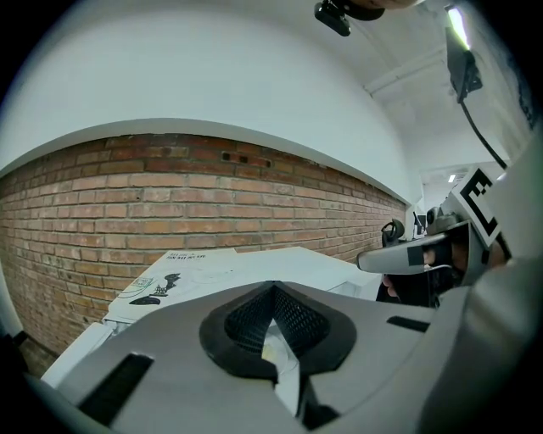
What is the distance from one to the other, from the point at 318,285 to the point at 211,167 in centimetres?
53.1

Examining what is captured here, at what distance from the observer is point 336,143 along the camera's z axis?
23.10 inches

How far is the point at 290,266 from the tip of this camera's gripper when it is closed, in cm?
17.0

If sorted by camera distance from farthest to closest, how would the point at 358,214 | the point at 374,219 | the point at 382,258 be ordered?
the point at 374,219 → the point at 358,214 → the point at 382,258

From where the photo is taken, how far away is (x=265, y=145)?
0.514 metres

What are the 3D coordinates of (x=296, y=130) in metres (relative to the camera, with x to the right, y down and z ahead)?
(0.105, -0.370, 0.477)

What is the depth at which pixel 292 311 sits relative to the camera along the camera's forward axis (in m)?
0.077

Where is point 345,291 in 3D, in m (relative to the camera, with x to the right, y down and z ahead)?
(0.130, 0.129, 0.190)

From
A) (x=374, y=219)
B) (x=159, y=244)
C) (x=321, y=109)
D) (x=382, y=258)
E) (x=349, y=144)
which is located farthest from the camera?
(x=374, y=219)

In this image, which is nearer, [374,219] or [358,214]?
[358,214]

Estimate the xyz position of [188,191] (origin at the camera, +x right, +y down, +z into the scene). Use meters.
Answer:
(-0.319, -0.100, 0.438)

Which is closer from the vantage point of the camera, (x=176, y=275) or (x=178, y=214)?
(x=176, y=275)

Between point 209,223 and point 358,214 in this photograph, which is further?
point 358,214

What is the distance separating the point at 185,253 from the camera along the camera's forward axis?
0.301 meters

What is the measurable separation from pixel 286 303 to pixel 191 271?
0.192 m

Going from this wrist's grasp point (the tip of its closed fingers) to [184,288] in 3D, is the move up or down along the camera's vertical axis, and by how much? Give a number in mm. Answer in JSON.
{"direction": "down", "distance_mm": 41}

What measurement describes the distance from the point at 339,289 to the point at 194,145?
0.655 m

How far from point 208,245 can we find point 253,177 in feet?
1.122

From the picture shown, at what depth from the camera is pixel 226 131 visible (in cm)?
40.6

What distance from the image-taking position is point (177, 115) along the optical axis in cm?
29.1

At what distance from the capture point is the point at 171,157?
0.403 m

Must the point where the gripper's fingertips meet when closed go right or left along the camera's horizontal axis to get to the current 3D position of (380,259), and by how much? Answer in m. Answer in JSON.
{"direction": "right", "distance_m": 0.116}

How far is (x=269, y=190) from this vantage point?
0.583 m

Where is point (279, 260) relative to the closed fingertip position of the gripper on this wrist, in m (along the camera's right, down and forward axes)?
(0.011, 0.054, 0.201)

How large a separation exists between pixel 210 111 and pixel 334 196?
31.29 inches

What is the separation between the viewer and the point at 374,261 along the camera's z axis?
0.123m

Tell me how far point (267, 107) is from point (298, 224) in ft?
1.820
